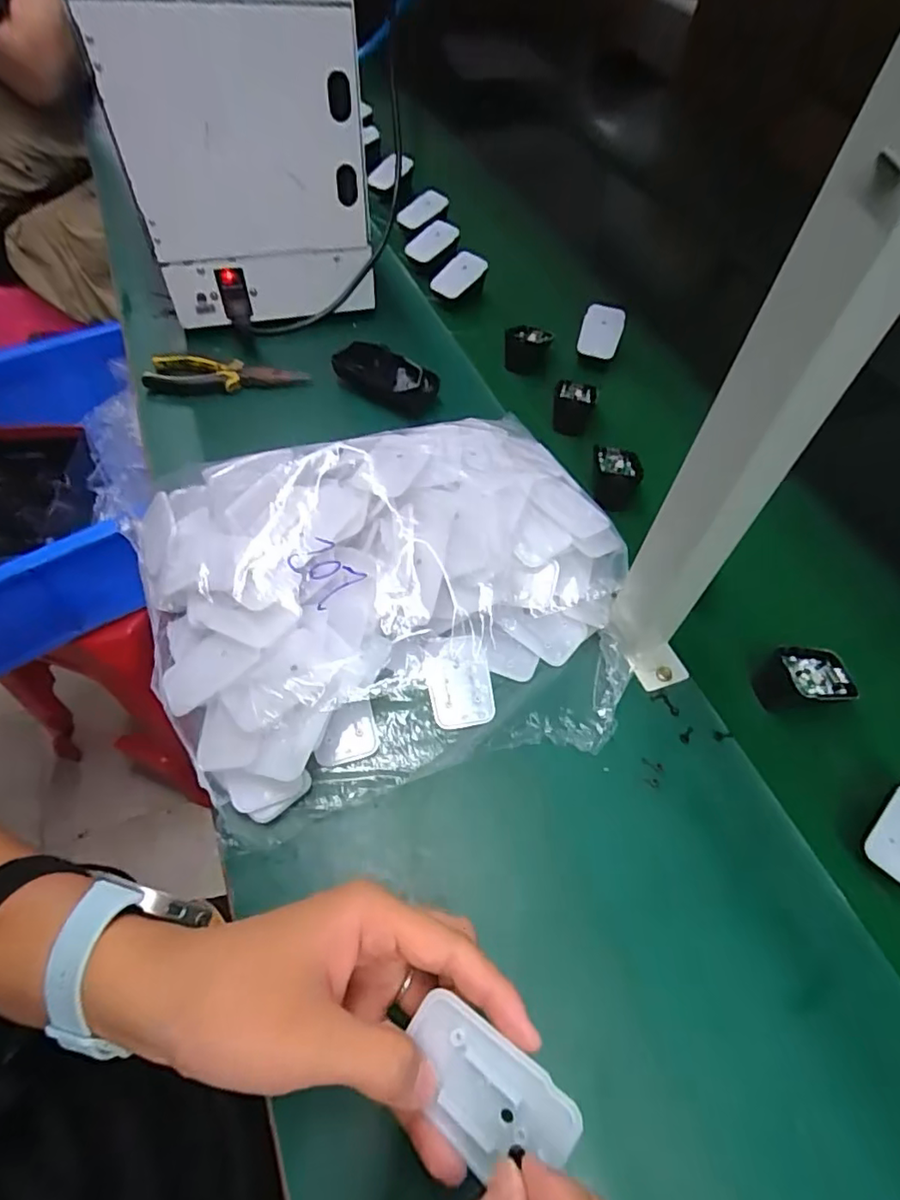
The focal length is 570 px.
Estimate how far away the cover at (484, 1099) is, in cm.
21.1
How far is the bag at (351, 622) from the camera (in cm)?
41.0
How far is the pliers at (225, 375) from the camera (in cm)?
57.8
